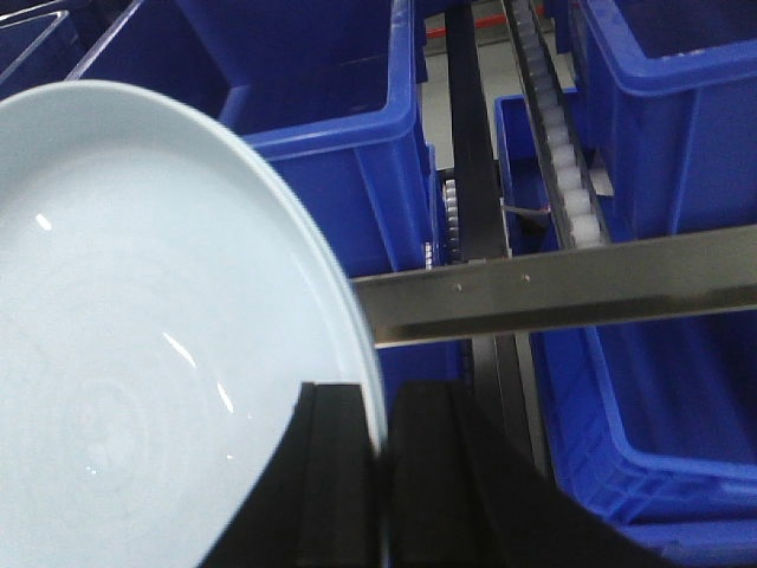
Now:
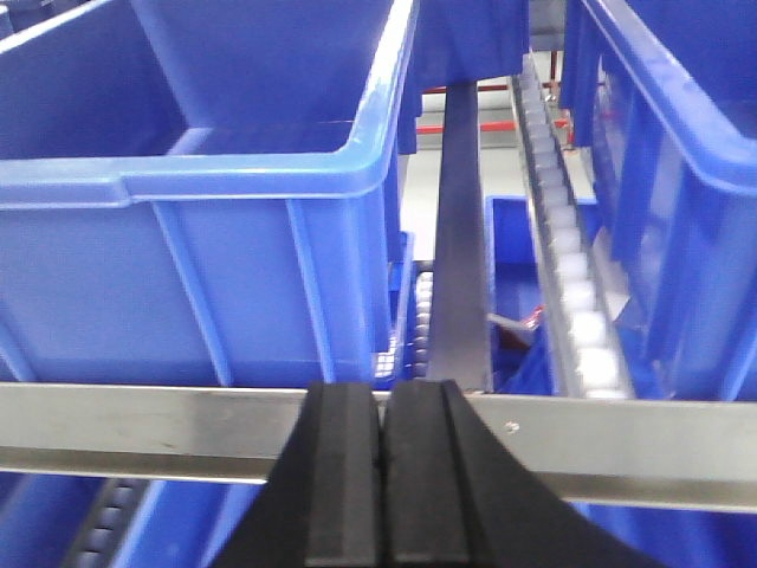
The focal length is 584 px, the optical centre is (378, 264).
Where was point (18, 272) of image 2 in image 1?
hidden
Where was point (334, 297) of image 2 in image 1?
[390, 209]
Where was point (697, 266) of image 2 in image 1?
[636, 147]
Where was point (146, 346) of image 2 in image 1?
hidden
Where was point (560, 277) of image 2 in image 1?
[554, 166]
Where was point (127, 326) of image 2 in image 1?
hidden
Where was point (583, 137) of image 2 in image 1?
[566, 44]
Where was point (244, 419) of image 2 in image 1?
hidden
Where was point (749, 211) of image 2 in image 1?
[659, 106]
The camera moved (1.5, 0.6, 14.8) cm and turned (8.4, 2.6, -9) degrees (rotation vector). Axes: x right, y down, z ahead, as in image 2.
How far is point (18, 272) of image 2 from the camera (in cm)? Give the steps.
Match in image 1: hidden, so can't triangulate
Depth ≈ 32.7 cm
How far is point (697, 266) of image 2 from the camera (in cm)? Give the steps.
Match in image 1: (636, 147)
Lens distortion: small
Corrected for the turn = (636, 147) rotated by (-8.4, -2.6, 9) degrees = (610, 273)
Parallax in x = 610 - 697 = -87 px
Pixels from centre = 610 - 378 = 232 px
Depth = (focal length · move right - pixels from centre · move ahead) / parallax = (584 · 1.5 - 232 · 14.8) / (-87) = (876 - 3433.6) / (-87) = -2557.6 / (-87) = 29.4 cm
